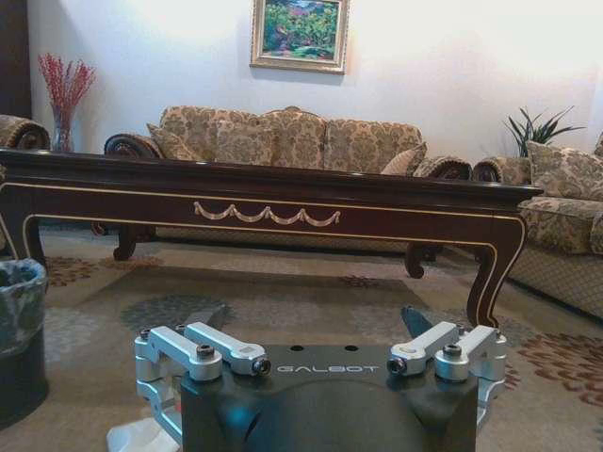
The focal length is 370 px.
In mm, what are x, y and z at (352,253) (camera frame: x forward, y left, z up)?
(2403, -364, -163)

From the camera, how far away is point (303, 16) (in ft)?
9.88

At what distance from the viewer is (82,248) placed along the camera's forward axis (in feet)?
6.74

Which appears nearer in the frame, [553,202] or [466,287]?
[553,202]

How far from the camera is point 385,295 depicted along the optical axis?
1.61m

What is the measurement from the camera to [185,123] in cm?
282.7

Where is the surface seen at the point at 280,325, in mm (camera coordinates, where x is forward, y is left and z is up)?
(1217, 55, -319)

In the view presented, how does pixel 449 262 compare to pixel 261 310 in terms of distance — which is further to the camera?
pixel 449 262

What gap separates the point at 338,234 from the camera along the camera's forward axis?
1173 millimetres

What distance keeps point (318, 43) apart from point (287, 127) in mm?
815

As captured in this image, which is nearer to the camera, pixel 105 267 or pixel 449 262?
pixel 105 267

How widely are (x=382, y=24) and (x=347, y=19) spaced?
11.67 inches

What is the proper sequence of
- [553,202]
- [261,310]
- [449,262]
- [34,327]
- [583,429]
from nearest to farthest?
[34,327] → [583,429] → [261,310] → [553,202] → [449,262]

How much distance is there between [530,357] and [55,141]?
341.1cm

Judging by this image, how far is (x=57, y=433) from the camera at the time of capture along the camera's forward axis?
66.7cm

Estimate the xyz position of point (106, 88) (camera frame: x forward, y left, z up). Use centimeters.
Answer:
(305.0, 158.3, 117.6)

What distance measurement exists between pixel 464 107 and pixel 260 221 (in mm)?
2738

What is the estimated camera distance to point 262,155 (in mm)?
2745

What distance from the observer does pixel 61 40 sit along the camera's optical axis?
9.787ft

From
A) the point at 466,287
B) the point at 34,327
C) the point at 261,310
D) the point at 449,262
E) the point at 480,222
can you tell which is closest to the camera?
the point at 34,327

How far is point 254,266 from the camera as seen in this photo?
1958mm

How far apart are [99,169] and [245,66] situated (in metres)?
2.29

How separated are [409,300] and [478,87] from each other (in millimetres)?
2453
